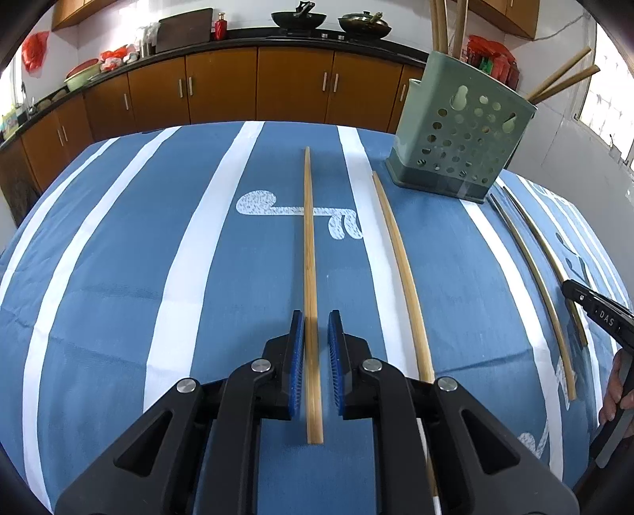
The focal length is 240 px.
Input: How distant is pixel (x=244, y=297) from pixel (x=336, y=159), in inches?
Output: 7.1
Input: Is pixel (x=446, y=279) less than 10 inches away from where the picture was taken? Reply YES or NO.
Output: YES
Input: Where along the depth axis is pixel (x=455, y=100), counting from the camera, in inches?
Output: 5.9
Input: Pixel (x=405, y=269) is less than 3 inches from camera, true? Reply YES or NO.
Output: NO
